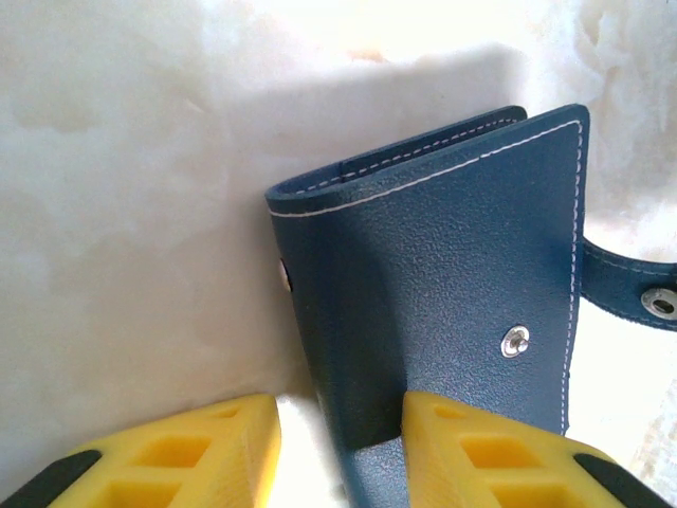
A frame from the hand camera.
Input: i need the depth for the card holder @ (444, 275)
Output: The depth is 84 millimeters.
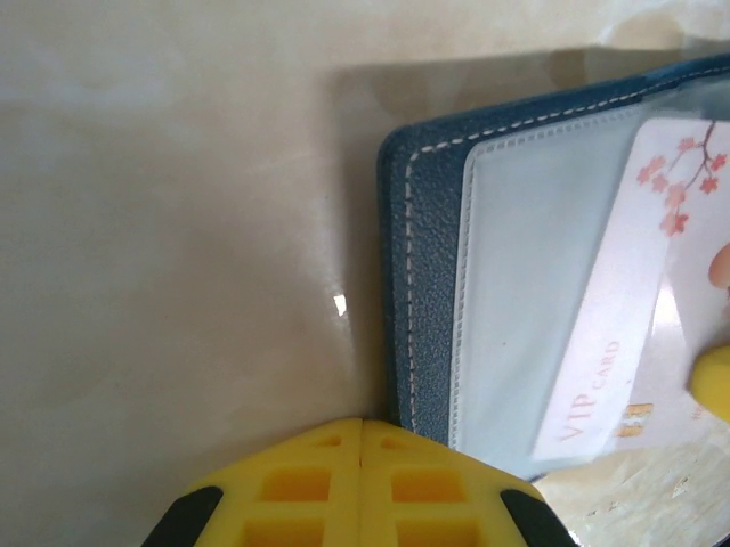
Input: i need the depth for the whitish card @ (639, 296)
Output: The depth is 98 millimeters.
